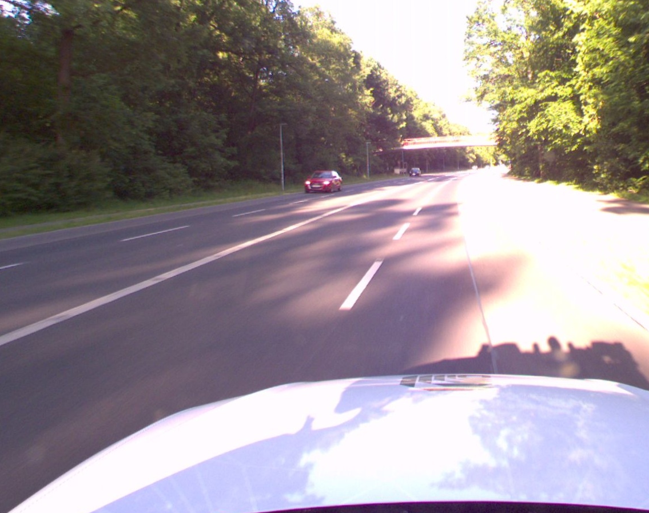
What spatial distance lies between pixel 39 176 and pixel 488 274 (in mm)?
21075

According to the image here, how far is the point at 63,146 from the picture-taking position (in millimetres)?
25991

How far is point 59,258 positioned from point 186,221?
6.73 metres

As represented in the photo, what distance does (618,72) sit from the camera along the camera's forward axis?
18.3 m

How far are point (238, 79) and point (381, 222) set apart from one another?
38919mm

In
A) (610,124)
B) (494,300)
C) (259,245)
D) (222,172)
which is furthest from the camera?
(222,172)

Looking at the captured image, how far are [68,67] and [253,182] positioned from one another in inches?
791

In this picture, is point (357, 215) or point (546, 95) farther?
point (546, 95)

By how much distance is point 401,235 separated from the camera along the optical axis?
12.5 metres

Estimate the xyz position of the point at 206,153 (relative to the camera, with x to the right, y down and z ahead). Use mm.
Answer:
(-7253, -6624, 37206)

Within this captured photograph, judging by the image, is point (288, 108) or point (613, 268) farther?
point (288, 108)

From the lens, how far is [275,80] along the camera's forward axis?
4668 centimetres

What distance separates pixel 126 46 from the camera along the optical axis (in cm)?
2505

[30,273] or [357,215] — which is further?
[357,215]

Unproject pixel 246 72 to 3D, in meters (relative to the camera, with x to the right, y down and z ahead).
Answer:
(-6.87, -16.58, 51.31)

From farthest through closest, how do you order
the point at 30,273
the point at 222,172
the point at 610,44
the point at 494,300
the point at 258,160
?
the point at 258,160
the point at 222,172
the point at 610,44
the point at 30,273
the point at 494,300

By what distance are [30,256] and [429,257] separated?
720cm

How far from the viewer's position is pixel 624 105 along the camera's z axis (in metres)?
18.0

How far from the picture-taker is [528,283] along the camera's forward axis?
704 centimetres

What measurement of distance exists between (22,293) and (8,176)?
52.0ft

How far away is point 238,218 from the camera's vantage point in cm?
1817

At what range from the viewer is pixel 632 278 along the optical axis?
6.80 m

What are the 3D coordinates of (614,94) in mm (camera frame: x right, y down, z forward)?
(10813, -5840, 18522)
